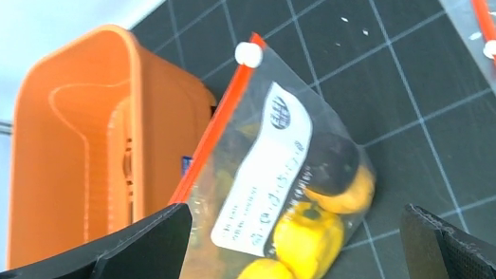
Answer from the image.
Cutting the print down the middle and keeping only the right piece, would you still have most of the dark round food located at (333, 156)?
Yes

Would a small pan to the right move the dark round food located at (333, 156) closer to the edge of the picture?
No

